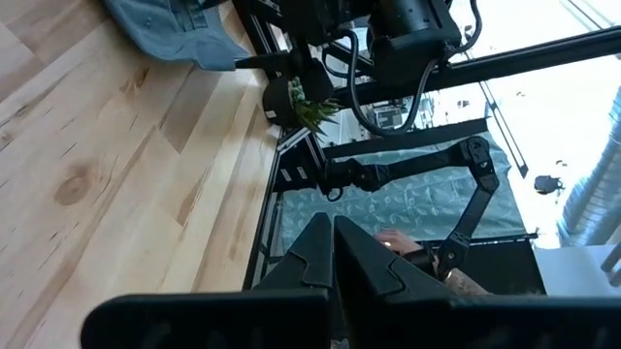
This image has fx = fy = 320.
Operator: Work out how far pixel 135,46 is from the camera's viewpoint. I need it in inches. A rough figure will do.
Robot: 12 inches
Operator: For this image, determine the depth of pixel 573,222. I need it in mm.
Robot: 2979 millimetres
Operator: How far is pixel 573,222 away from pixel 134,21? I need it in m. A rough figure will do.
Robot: 3.83 metres
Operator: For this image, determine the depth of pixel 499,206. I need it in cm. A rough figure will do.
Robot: 230 centimetres
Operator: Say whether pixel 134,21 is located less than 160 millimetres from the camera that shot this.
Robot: No
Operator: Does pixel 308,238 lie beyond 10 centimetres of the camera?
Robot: No
